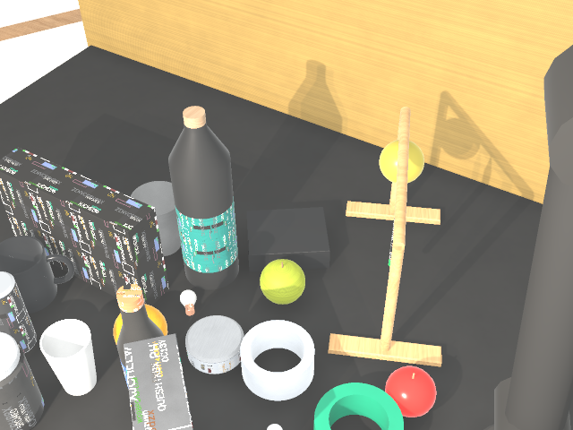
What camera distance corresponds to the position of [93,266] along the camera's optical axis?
3.687 ft

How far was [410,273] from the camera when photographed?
1.181 meters

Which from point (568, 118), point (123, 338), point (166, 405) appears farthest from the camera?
point (123, 338)

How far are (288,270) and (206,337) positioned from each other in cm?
15.9

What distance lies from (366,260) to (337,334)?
0.560 feet

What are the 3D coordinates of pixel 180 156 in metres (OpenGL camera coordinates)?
(-0.146, 0.081, -0.999)

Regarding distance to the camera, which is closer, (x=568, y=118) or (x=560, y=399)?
(x=568, y=118)

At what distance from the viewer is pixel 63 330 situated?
996 millimetres

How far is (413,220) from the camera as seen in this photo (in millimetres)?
1262

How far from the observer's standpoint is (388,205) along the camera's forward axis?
1281 millimetres

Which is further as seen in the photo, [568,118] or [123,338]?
[123,338]

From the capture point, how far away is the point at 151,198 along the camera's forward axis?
3.957 feet

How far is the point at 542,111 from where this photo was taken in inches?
46.90

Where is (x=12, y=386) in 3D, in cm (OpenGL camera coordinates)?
(-34.5, -21.6, -90.5)

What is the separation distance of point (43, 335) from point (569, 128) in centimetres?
72.4

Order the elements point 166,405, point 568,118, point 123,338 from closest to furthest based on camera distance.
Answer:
point 568,118, point 166,405, point 123,338

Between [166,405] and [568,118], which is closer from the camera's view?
[568,118]

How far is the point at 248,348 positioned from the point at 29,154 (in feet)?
1.520

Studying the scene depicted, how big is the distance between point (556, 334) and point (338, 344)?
1.364 ft

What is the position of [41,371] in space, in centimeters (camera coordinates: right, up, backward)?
(-35.5, -22.7, -104.7)

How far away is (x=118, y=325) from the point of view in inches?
40.51

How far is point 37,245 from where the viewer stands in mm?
1129

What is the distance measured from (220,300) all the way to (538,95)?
1.961 feet
